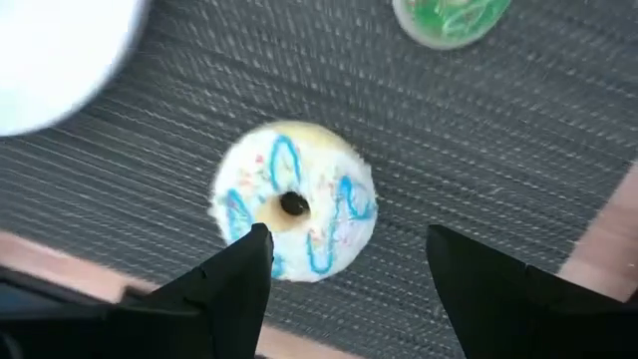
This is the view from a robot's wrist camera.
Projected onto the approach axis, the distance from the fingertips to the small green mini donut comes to 57mm.
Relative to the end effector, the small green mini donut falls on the right.
